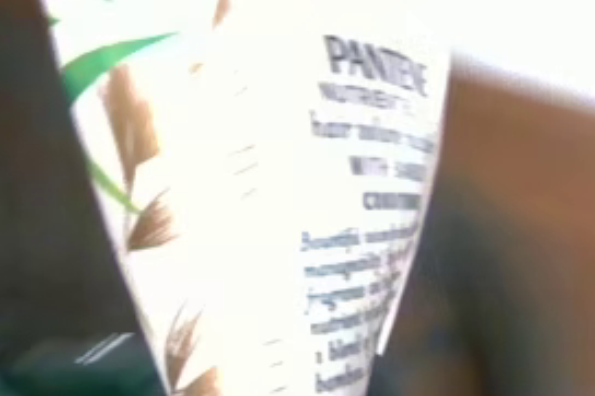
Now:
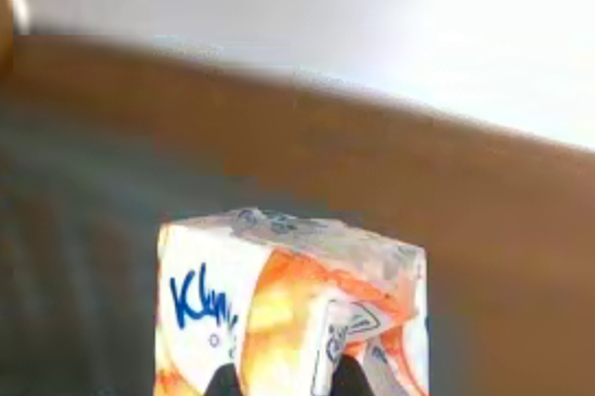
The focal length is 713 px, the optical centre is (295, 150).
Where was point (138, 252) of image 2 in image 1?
hidden
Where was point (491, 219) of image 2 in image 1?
[471, 160]
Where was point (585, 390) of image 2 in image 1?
[555, 325]
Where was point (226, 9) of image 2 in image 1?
out of view
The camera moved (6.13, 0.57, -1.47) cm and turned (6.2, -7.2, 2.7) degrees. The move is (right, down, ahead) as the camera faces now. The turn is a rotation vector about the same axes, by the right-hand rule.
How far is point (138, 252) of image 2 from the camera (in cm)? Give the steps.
Same point in image 1: hidden, so can't triangulate
Depth ≈ 32.4 cm
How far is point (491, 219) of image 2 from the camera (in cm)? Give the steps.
Same point in image 1: (471, 160)
Lens distortion: small
Without the rotation = (471, 160) rotated by (-6.2, 7.2, -2.7) degrees = (573, 229)
Disparity in x = 573 - 491 = 82 px
Pixels from centre = 573 - 295 = 278 px
Depth = (focal length · move right - pixels from centre · move ahead) / disparity = (713 · 6.13 - 278 · (-1.47)) / 82 = (4370.69 - (-408.66)) / 82 = 4779.35 / 82 = 58.3 cm
